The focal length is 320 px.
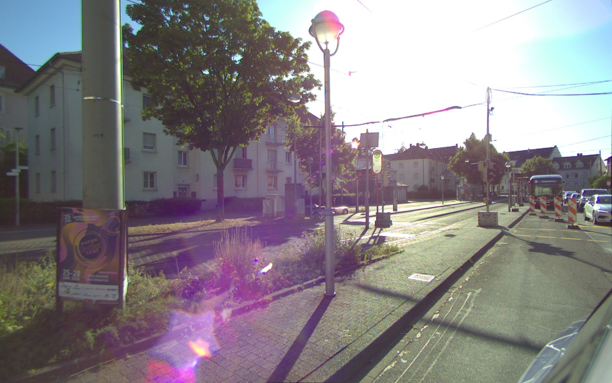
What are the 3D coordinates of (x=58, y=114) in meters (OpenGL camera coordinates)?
(-16.48, 4.78, -21.41)

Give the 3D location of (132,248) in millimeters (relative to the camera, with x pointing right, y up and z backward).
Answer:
(-5028, -1716, -9391)

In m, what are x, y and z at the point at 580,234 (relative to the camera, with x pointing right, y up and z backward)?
(9.76, -1.56, -11.08)

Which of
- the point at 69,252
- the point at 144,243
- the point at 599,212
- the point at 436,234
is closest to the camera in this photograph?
the point at 69,252

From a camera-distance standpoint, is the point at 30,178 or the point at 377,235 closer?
the point at 377,235

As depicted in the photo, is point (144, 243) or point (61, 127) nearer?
point (144, 243)

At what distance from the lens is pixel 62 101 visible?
67.9ft

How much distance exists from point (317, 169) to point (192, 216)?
9.19 metres

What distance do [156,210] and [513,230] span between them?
65.0ft

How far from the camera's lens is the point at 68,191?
20336 mm

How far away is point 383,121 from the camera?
16.1 meters

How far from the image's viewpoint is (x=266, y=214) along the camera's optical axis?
65.4 feet

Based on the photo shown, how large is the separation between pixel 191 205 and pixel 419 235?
1653cm

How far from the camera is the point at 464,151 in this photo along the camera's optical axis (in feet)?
238

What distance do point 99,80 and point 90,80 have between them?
0.26 ft

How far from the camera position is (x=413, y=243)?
8.89m

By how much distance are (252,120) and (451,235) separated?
43.8 ft

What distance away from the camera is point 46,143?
23.2m

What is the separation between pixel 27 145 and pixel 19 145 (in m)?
2.65

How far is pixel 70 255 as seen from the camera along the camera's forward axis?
26.3 ft

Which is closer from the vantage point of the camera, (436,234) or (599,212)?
(436,234)

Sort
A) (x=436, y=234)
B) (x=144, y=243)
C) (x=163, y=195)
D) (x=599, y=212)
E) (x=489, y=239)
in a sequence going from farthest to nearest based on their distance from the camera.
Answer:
(x=163, y=195) > (x=599, y=212) > (x=436, y=234) > (x=144, y=243) > (x=489, y=239)

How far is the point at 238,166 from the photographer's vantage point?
30.6 metres
